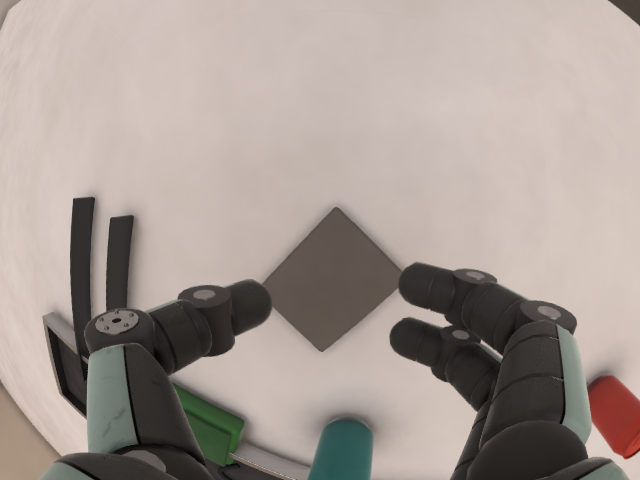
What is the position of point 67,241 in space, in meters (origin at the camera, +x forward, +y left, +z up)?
(0.303, 0.352, -0.002)

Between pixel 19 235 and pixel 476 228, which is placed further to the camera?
pixel 19 235

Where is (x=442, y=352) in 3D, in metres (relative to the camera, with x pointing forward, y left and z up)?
(0.120, -0.056, -0.052)

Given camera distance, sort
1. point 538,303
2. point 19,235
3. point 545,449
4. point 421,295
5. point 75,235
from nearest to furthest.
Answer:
point 545,449 → point 538,303 → point 421,295 → point 75,235 → point 19,235

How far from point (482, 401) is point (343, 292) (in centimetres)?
14.8

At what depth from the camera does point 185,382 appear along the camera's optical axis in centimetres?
29.1

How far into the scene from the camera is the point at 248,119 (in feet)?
0.75

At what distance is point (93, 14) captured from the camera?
0.24m

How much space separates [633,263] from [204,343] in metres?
0.37

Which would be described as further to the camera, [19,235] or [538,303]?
[19,235]

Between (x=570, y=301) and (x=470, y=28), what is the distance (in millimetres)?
257

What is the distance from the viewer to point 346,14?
197 mm

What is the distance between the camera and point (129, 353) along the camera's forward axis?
0.07 metres

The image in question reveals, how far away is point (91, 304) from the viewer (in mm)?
309

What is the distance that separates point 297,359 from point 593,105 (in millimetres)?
368

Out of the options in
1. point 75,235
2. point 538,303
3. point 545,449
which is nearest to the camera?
point 545,449

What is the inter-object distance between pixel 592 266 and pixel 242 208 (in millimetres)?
325

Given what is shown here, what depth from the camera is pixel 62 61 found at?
26.6 cm

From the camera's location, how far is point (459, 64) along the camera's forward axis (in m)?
0.19

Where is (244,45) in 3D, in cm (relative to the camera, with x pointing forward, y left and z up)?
(21.8, 6.8, 17.5)

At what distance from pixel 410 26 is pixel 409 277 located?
20.5 cm

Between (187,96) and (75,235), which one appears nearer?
(187,96)

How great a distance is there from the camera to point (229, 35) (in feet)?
0.72
